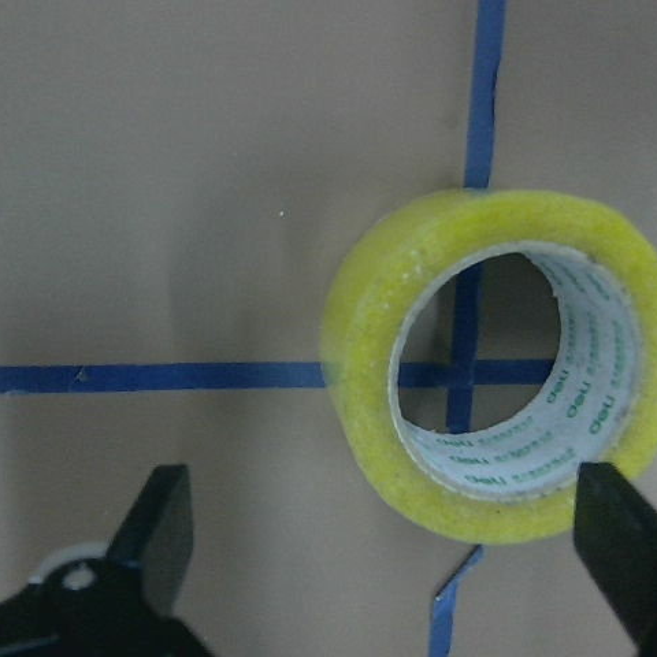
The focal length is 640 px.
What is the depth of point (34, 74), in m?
0.20
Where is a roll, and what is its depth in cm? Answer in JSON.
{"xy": [496, 485], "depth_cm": 20.7}
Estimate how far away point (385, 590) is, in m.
0.26
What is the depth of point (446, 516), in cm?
19.8
